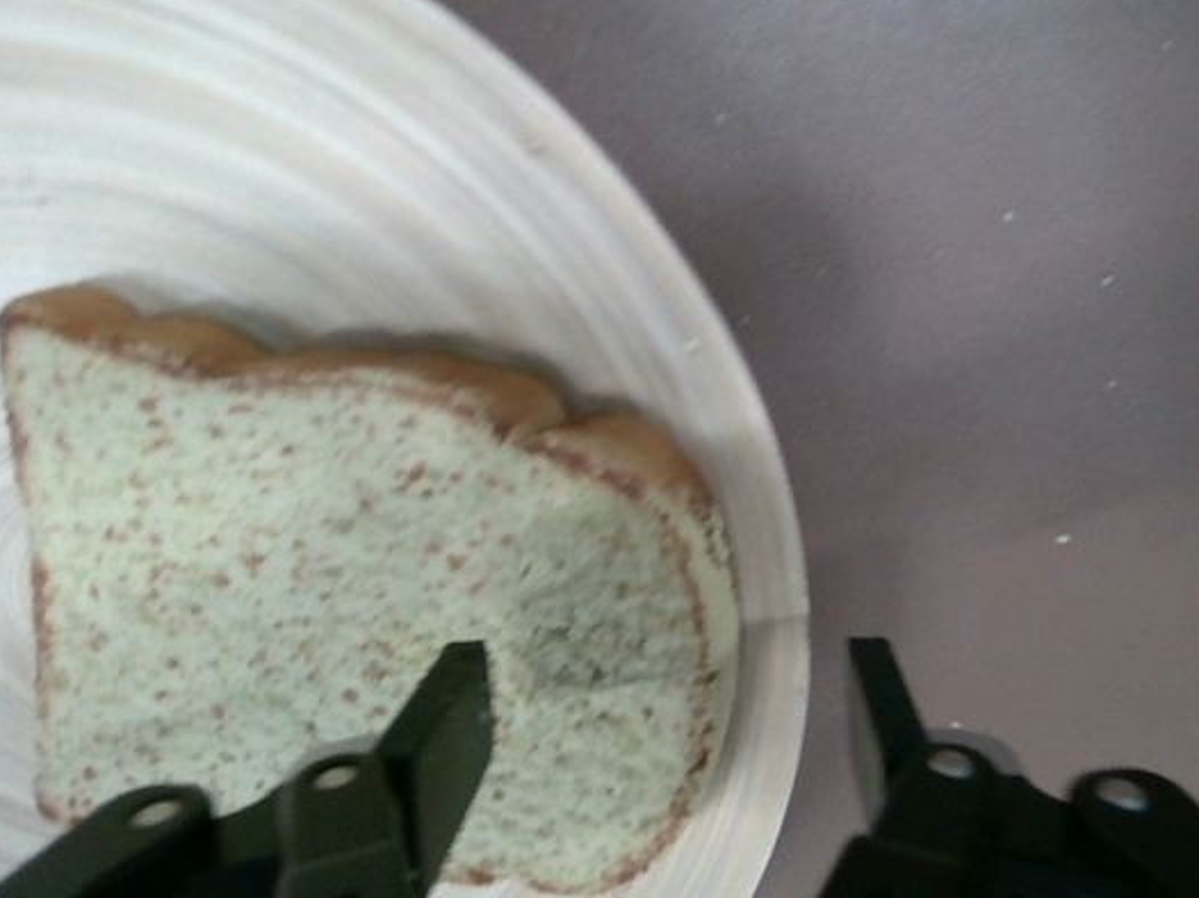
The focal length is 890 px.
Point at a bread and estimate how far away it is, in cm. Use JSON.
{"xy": [267, 532], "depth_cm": 16.1}
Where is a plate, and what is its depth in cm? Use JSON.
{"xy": [242, 117], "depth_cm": 15.2}
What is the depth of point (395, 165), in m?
0.152
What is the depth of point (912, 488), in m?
0.204
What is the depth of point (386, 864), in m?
0.089
